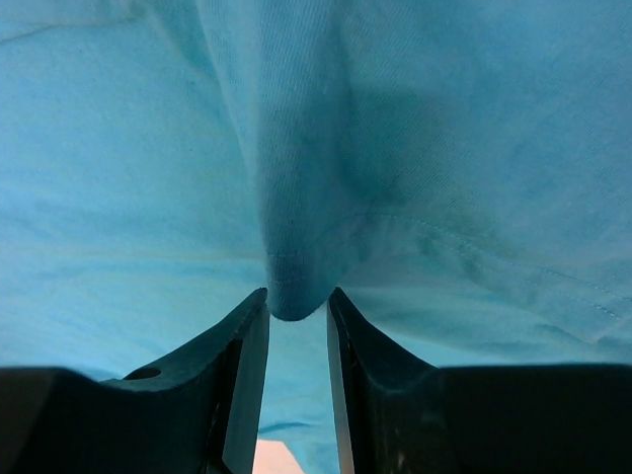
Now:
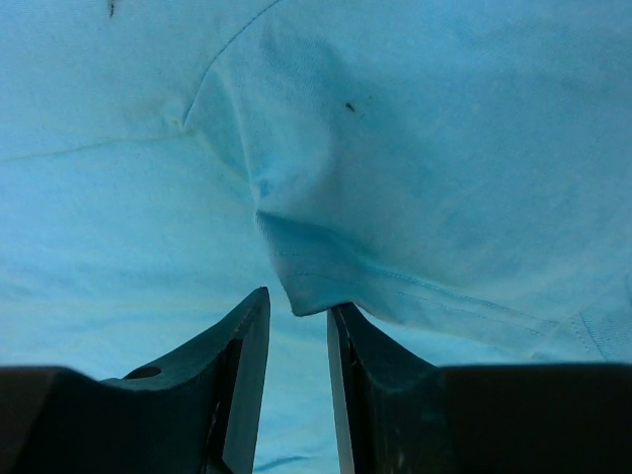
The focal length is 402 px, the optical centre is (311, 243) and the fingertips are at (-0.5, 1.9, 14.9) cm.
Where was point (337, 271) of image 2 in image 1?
[342, 238]
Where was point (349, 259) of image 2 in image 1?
[361, 209]
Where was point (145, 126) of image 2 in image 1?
[77, 3]
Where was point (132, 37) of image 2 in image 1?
out of view
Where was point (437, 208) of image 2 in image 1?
[497, 134]
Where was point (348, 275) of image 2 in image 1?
[357, 235]
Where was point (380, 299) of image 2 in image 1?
[400, 260]
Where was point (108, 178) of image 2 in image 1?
[49, 88]
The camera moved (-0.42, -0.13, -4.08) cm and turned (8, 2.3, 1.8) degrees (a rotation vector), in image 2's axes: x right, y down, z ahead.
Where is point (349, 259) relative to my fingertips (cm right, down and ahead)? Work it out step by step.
In image 1: (361, 209)
Lens distortion: small
Corrected for the turn = (361, 209) rotated by (-8, -2.3, -1.8) degrees = (344, 264)
Parallax in x = 344 − 349 = -5 px, too small to triangulate
Depth by eye ≈ 15.6 cm
Right of the camera = (x − centre x) × depth ÷ focal length = (349 − 311) × 15.6 ÷ 402 = 1.5 cm
Down from the camera = (y − centre y) × depth ÷ focal length = (259 − 243) × 15.6 ÷ 402 = 0.6 cm
Offset = (right, down, depth) − fingertips = (1.5, 0.6, 15.6) − (-0.5, 1.9, 14.9) = (2.0, -1.3, 0.7) cm
Between the fingers? maybe
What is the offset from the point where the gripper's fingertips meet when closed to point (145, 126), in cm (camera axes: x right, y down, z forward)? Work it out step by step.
In image 1: (77, 3)
Lens distortion: small
Corrected for the turn = (77, 3) rotated by (-8, -2.3, -1.8) degrees = (66, 76)
Parallax in x = 66 − 145 = -79 px
Pixels from centre = 66 − 311 = -245 px
Depth = (focal length × move right − pixels from centre × move ahead) ÷ parallax = (402 × (-0.42) − (-245) × (-4.08)) ÷ (-79) = (-168.84 − 999.6) ÷ (-79) = -1168.44 ÷ (-79) = 14.8 cm
Right of the camera = (x − centre x) × depth ÷ focal length = (145 − 311) × 14.8 ÷ 402 = -6.1 cm
Down from the camera = (y − centre y) × depth ÷ focal length = (126 − 243) × 14.8 ÷ 402 = -4.3 cm
Offset = (right, down, depth) − fingertips = (-6.1, -4.3, 14.8) − (-0.5, 1.9, 14.9) = (-5.6, -6.2, -0.1) cm
Between the fingers? no
